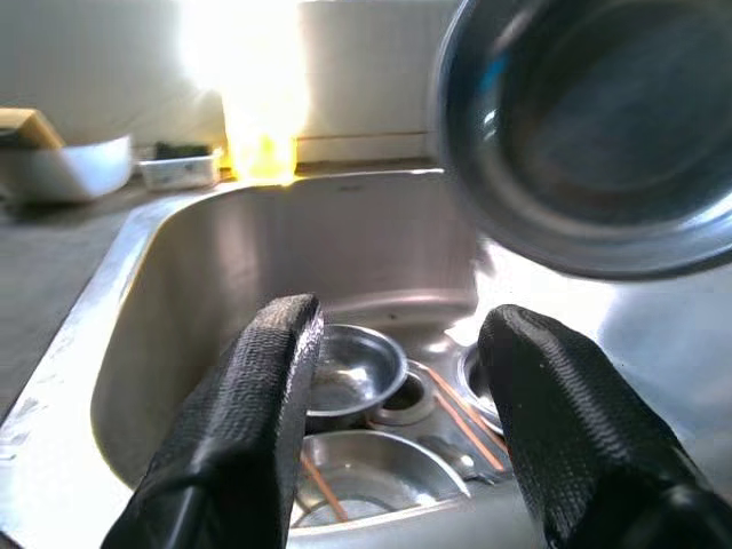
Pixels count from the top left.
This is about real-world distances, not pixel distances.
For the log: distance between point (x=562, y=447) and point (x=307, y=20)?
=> About 582 mm, straight-line.
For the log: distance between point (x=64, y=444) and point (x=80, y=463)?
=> About 14 mm, straight-line.
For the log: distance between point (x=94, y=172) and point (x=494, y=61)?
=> About 398 mm, straight-line.
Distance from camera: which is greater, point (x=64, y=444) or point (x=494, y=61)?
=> Point (x=494, y=61) is more distant.
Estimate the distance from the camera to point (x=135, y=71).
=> 518 mm, roughly.
